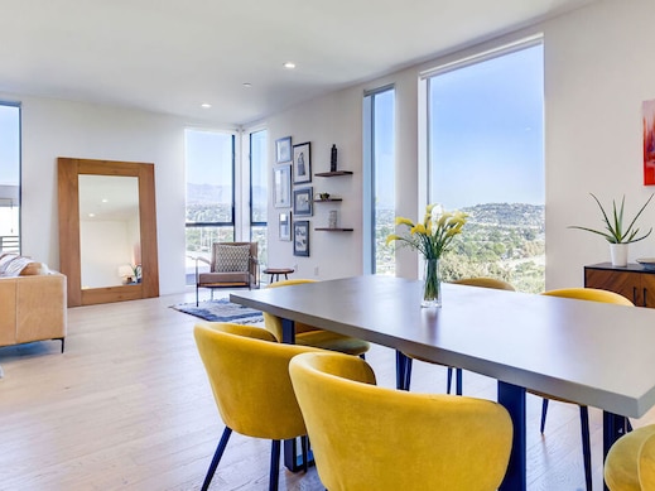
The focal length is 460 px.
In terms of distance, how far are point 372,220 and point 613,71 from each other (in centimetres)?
291

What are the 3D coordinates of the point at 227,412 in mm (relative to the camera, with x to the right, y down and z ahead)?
(-337, 562, 1534)

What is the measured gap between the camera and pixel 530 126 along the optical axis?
4.17m

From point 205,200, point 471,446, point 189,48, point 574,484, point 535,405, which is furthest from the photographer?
point 205,200

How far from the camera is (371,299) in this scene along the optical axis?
1.91 metres

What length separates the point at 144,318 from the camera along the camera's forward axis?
5.38m

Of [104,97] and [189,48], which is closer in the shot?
[189,48]

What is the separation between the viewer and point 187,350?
3996 millimetres

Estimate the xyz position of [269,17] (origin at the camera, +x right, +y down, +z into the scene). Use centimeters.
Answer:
(-48, -189, 378)

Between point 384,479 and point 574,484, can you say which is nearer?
point 384,479

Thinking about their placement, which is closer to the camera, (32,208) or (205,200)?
(32,208)

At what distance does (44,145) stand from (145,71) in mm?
2215

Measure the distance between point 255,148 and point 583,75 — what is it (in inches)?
213

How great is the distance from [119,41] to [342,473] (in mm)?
4450

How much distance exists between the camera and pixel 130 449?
224 centimetres

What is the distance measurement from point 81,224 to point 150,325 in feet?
7.89

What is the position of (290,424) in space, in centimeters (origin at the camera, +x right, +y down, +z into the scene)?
(-12, 58, 148)

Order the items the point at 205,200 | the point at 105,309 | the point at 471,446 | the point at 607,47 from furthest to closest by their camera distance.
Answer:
the point at 205,200, the point at 105,309, the point at 607,47, the point at 471,446

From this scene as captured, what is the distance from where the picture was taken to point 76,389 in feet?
10.1

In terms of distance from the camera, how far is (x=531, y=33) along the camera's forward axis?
4000 millimetres

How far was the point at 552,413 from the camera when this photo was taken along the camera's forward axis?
2648 mm

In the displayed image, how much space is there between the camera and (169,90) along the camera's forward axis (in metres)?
5.89

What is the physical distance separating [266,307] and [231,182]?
6510mm
